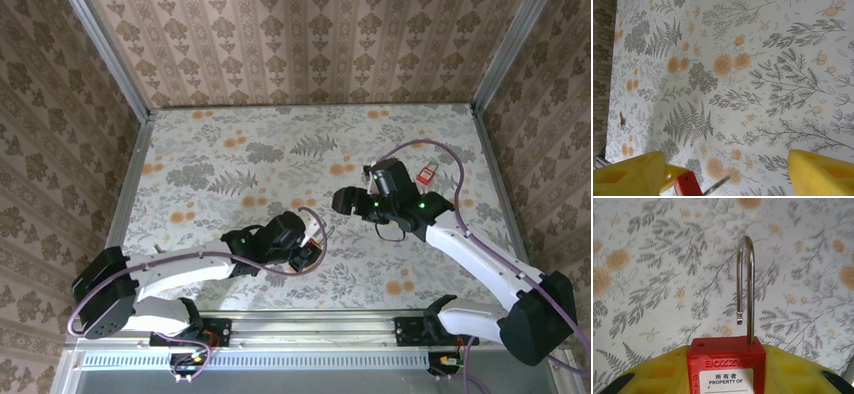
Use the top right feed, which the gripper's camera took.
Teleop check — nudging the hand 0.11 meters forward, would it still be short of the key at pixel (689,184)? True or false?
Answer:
False.
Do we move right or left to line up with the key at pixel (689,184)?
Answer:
Left.
